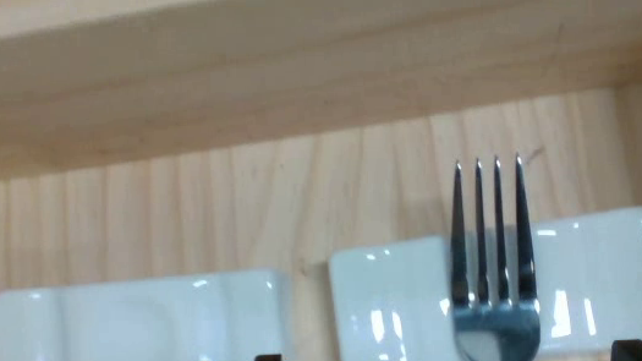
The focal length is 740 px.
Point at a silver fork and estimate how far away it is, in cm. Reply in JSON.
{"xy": [497, 331], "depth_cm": 22.8}
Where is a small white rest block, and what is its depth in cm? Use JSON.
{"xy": [162, 339], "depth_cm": 24.9}
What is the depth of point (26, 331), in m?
0.26
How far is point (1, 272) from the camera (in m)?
0.28
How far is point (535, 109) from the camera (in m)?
0.26
